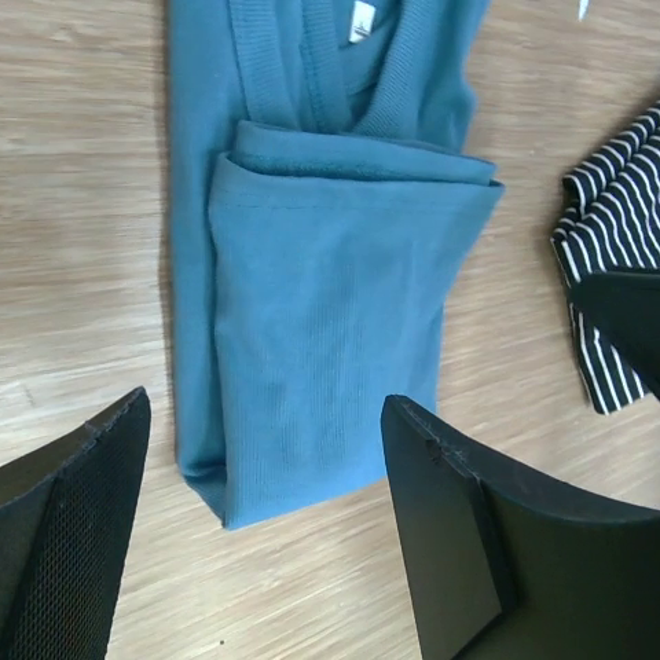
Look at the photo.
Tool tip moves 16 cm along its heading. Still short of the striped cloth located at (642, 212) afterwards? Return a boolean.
True
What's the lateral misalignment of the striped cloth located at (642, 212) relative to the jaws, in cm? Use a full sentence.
The lateral shift required before the jaws line up with the striped cloth located at (642, 212) is 24.0 cm to the right.
